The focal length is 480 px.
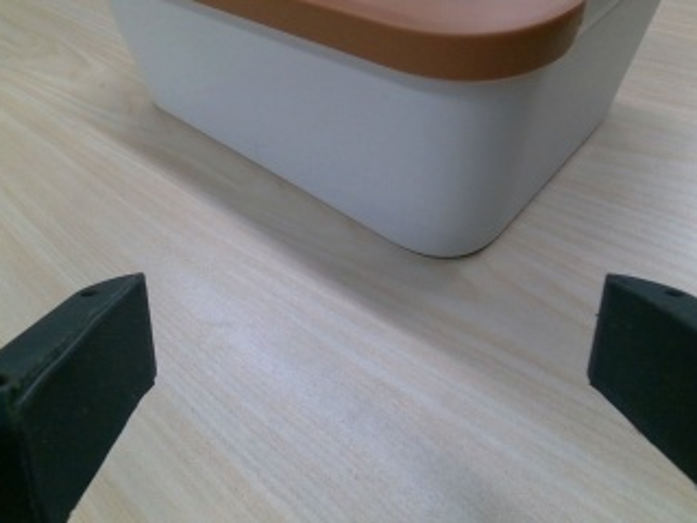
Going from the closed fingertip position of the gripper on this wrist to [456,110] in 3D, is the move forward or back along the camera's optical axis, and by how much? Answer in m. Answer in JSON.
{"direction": "forward", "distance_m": 0.028}

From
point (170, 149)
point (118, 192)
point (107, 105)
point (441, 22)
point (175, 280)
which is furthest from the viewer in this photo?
point (107, 105)

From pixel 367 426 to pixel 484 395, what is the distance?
0.041 meters

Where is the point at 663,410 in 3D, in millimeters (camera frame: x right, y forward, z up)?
(52, 80, -25)

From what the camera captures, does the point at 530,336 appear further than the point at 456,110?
Yes

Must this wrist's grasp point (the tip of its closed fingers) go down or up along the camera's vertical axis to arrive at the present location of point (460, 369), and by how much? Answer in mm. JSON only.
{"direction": "down", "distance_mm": 31}

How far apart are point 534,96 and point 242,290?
12.7cm

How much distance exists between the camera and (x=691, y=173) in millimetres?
227

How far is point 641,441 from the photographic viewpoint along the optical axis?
14.8 cm

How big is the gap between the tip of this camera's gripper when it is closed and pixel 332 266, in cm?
8.8

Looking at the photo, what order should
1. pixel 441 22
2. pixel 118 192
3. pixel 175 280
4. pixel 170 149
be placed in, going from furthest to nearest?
1. pixel 170 149
2. pixel 118 192
3. pixel 175 280
4. pixel 441 22

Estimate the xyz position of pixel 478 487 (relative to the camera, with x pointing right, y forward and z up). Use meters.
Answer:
(0.038, 0.141, -0.067)

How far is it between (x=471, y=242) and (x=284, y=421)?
9.8 centimetres

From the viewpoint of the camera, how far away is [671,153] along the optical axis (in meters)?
0.237

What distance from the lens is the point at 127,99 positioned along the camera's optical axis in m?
0.305

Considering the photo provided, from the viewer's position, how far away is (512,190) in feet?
0.592

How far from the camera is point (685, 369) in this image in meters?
0.076

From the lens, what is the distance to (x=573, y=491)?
0.139 metres

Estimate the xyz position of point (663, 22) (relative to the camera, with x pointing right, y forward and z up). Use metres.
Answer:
(0.213, 0.328, 0.162)

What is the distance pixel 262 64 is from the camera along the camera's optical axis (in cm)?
18.5

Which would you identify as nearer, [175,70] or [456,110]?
[456,110]

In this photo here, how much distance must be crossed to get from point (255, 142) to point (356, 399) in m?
0.135

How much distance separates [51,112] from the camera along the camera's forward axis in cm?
30.1

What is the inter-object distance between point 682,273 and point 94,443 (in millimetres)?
207

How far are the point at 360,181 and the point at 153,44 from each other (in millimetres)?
141

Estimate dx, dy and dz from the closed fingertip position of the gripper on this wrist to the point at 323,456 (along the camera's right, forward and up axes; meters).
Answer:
(-0.012, 0.036, -0.055)

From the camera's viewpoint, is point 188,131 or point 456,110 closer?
point 456,110
